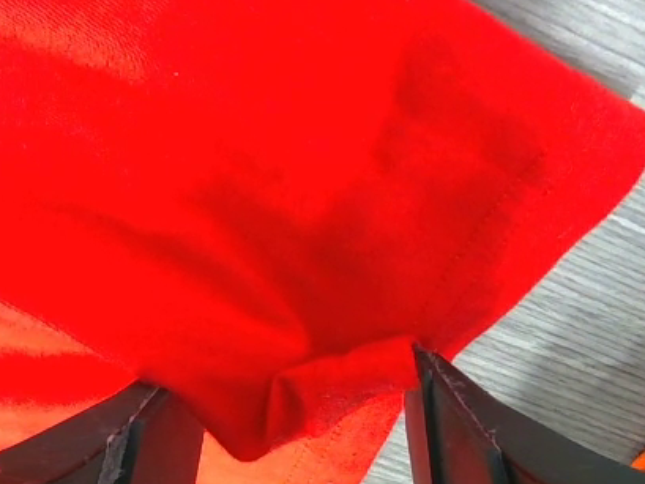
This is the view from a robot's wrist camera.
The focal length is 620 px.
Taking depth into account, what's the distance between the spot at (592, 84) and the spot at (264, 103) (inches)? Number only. 2.5
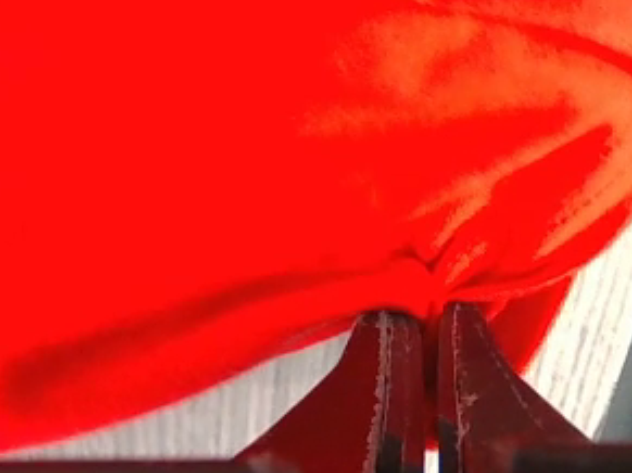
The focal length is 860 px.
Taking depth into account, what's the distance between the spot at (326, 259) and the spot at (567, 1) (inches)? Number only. 2.1
